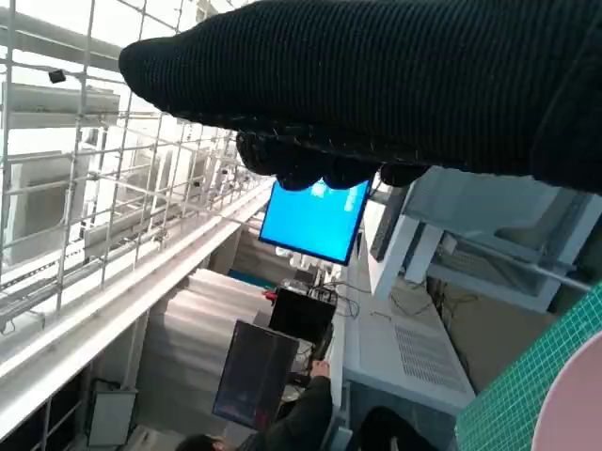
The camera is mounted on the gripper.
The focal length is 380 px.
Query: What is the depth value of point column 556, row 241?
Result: I'd say 110.3cm.
